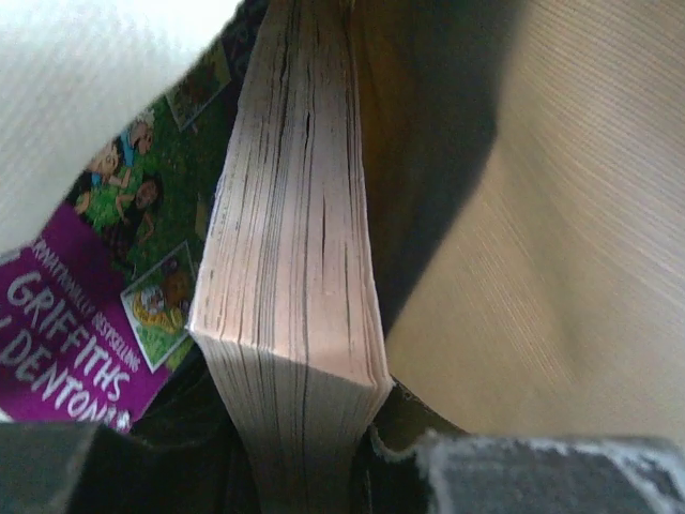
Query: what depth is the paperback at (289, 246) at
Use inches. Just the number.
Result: 3.0
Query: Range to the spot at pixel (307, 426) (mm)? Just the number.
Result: 77
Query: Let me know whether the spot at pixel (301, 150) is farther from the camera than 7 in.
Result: No
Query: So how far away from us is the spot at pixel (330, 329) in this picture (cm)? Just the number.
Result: 7.1
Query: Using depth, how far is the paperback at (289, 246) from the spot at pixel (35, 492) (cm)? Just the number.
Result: 5.2
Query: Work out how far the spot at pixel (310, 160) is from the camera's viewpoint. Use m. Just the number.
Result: 0.090
